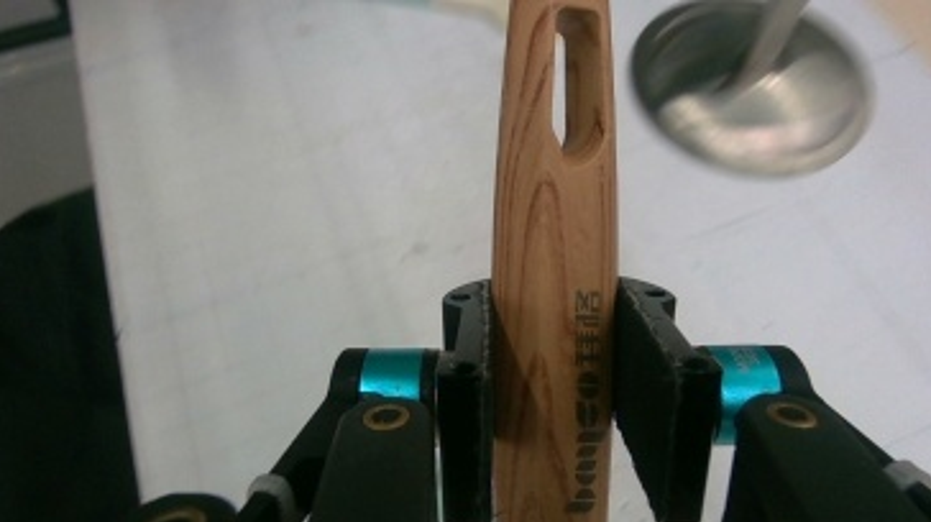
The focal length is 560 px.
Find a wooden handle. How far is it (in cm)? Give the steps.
Position in the image: (553, 241)
Opposite edges: (494, 307), (612, 307)
Size in pixels = 612 − 494 = 118 px
True size ≈ 2.0 cm
Depth = focal length × true size / size in pixels = 560 × 2.0 / 118 = 9.5 cm
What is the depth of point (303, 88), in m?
0.349
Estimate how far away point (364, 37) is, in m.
0.366
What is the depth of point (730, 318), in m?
0.281
